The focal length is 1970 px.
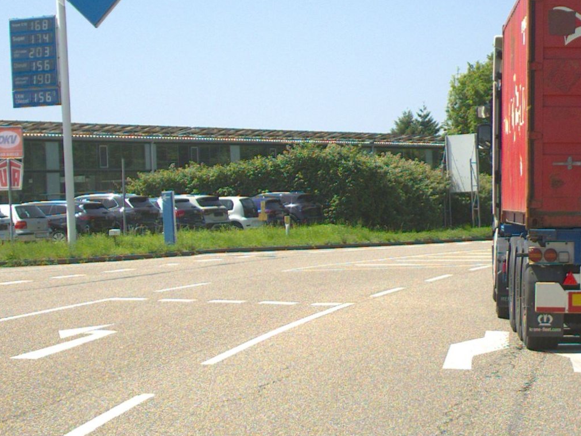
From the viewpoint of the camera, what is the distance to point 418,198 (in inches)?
2890

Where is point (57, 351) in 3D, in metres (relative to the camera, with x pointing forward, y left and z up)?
(19.65, 2.33, -1.32)

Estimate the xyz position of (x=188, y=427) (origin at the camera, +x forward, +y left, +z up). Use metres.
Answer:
(13.56, 0.70, -1.43)

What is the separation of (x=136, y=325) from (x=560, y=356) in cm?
598

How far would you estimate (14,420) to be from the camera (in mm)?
13792

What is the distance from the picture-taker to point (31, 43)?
170ft

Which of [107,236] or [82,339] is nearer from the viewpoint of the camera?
[82,339]

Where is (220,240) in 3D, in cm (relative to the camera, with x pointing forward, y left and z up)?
(5439, 193, -63)

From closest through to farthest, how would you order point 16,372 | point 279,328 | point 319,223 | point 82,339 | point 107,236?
point 16,372 < point 82,339 < point 279,328 < point 107,236 < point 319,223

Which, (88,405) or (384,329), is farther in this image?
(384,329)

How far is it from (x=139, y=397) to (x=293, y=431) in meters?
2.37

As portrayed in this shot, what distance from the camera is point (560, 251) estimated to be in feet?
65.2

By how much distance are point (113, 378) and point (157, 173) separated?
2323 inches

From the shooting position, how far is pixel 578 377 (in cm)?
1797

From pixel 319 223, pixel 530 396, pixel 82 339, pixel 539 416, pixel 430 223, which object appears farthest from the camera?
pixel 430 223

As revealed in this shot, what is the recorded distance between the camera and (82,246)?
49585mm

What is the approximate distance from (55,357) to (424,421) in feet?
18.7

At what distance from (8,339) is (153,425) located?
8.18 m

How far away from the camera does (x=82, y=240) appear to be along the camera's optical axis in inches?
2102

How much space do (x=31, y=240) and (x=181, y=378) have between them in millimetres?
33902

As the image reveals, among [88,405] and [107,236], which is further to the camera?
[107,236]

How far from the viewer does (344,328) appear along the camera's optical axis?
2382 cm

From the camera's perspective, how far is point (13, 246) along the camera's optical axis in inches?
1983
